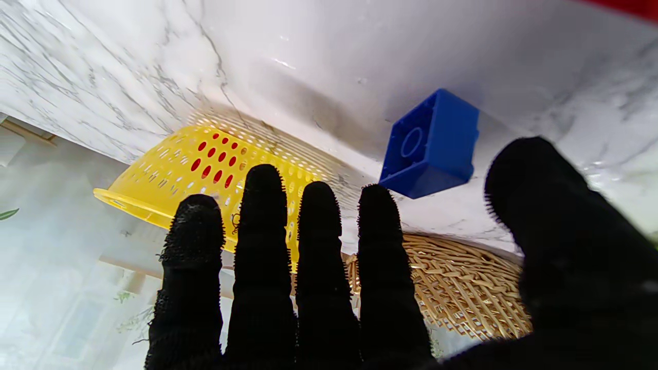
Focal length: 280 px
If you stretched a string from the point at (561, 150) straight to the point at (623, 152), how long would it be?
Looks like 20mm.
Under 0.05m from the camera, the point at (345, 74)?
no
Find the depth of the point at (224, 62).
Estimated at 131mm.
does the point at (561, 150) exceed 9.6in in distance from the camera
no
